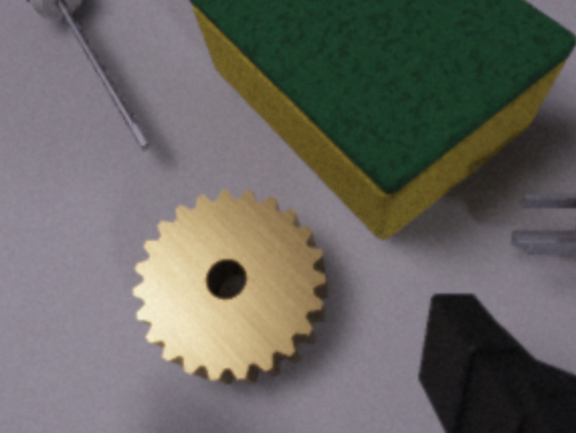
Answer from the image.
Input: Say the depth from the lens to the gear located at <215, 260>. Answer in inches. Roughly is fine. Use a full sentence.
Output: Looking through the camera, the gear located at <215, 260> is about 6 in away.
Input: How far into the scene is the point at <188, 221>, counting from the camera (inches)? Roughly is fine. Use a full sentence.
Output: The camera sees the point at <188, 221> at a depth of 6 in.
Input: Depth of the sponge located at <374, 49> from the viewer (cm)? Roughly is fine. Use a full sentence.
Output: The sponge located at <374, 49> has a depth from the camera of 14 cm.
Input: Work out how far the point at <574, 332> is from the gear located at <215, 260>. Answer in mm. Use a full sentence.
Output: Measured point to point, the point at <574, 332> and the gear located at <215, 260> are 98 mm apart.
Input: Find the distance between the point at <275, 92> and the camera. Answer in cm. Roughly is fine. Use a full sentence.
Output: Measured from the camera, the point at <275, 92> is 15 cm away.
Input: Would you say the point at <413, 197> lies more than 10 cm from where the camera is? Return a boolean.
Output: true
